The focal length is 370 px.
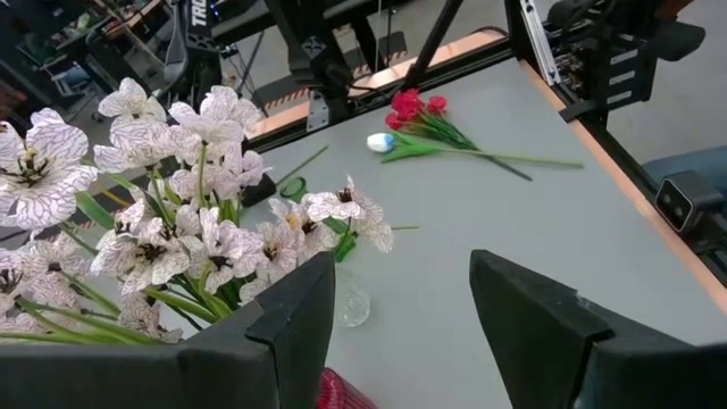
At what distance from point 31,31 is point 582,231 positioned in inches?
200.09

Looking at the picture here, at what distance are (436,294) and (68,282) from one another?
0.348 metres

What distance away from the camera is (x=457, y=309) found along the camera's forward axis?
16.29 inches

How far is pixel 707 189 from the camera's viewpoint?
0.342 metres

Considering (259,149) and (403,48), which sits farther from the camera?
(403,48)

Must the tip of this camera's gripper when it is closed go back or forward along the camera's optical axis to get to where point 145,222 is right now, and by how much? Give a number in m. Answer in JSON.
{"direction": "forward", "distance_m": 0.061}

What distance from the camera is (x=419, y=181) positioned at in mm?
573

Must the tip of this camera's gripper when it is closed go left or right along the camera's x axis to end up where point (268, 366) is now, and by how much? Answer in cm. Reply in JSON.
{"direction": "left", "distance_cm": 2.5}

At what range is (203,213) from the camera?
6.38 inches

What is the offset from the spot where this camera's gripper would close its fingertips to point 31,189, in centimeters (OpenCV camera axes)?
(-12.8, -2.6, 1.8)

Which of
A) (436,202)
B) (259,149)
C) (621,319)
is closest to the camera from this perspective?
(621,319)

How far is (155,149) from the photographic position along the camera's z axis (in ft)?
0.615

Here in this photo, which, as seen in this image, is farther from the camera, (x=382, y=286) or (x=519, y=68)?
(x=519, y=68)

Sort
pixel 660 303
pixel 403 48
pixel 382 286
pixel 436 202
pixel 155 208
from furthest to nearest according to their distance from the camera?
pixel 403 48
pixel 436 202
pixel 382 286
pixel 660 303
pixel 155 208

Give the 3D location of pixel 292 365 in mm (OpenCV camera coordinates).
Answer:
(-14, 29, 68)

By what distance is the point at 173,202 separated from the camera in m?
0.187

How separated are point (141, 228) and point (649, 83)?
2.981ft

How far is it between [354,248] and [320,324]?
17.53 inches

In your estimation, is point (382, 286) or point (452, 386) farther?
point (382, 286)

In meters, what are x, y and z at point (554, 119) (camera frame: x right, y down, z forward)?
(0.282, -0.133, 0.549)

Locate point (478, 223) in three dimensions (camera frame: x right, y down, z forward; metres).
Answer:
(0.146, 0.019, 0.479)

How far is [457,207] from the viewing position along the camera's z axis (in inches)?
20.07

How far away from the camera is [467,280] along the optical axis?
43.2 cm

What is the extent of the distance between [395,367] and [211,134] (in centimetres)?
30.8

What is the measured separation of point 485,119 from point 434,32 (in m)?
0.196

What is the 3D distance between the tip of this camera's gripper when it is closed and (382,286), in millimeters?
371

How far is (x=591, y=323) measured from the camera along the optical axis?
0.063 m
